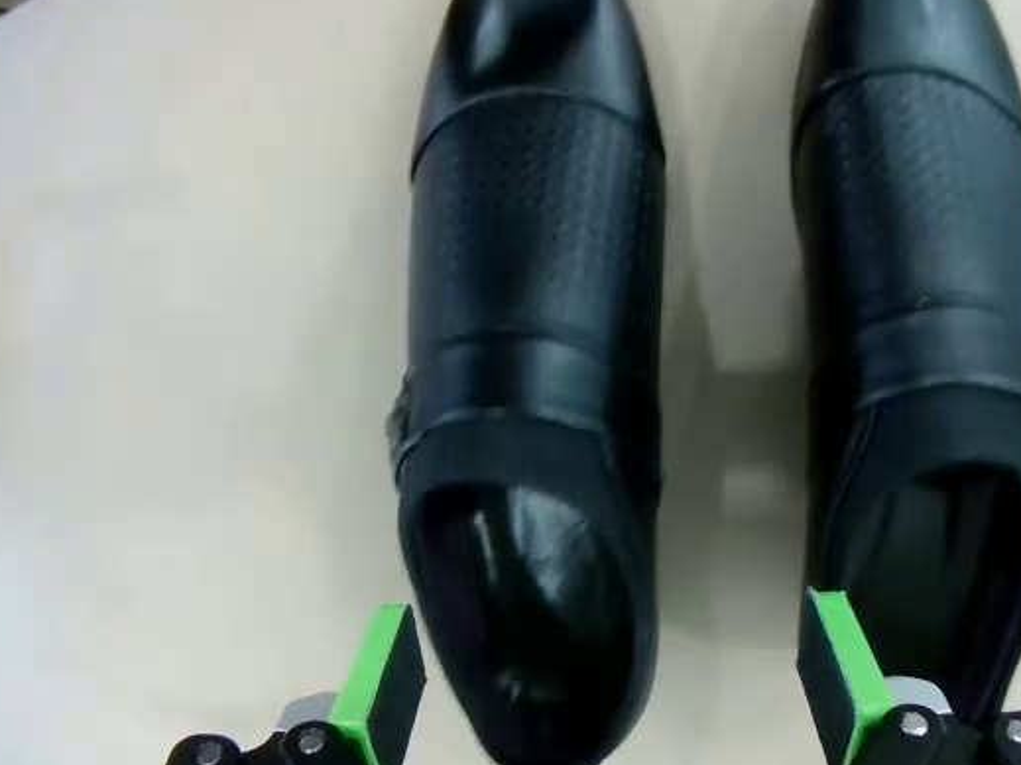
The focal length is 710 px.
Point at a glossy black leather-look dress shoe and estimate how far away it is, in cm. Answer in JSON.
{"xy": [528, 417], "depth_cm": 17.3}
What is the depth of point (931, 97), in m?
0.18
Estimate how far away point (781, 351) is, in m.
0.24
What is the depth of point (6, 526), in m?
0.33
